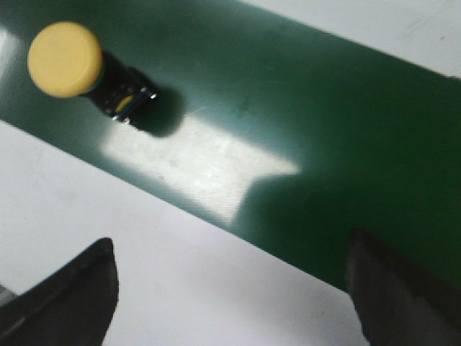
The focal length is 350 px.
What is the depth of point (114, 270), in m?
0.112
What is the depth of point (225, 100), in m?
0.234
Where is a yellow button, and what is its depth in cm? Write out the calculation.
Position in the image: (65, 59)
Edges: (65, 21), (65, 96)
Size in the image = 96 − 21 = 75 px
Physical size ≈ 3.5 cm
Depth = focal length × physical size ÷ size in the image = 350 × 3.5 ÷ 75 = 16.3 cm
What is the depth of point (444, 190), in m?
0.212
